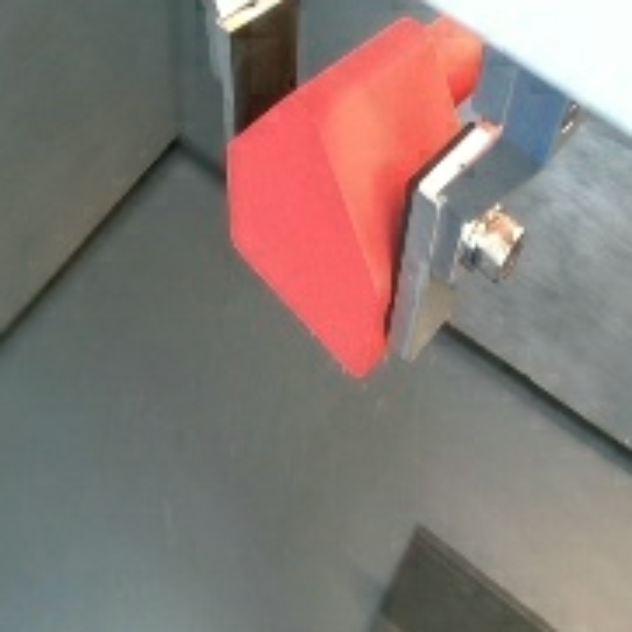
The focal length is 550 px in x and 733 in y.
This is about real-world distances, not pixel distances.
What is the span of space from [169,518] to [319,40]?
25.3 cm

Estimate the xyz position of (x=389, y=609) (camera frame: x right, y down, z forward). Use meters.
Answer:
(0.037, 0.111, 0.272)

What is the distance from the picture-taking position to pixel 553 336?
34.5 centimetres

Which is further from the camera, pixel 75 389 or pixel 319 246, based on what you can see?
pixel 75 389

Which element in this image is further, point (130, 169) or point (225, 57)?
point (130, 169)

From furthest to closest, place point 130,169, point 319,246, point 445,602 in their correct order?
point 130,169 → point 445,602 → point 319,246

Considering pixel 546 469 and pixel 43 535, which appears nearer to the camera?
pixel 43 535

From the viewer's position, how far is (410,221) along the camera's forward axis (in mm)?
114

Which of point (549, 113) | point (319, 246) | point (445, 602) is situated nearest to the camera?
point (549, 113)

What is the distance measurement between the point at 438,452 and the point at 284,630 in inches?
4.76

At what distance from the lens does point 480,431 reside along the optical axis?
338mm

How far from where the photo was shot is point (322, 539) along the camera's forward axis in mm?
294

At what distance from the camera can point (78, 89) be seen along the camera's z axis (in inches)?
13.89

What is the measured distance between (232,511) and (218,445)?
31 mm

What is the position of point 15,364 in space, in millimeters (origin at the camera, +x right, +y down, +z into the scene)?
(-179, 22, 317)

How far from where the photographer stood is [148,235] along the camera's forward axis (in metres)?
0.375

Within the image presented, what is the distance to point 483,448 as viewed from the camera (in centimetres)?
33.3

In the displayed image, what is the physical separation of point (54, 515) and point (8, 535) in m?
0.023

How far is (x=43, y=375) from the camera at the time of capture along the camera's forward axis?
317mm

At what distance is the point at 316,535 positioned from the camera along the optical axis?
295 mm

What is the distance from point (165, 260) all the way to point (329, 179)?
0.871 ft

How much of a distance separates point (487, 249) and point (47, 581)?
0.256 m

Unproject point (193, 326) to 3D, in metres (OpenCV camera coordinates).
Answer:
(-0.078, 0.005, 0.346)
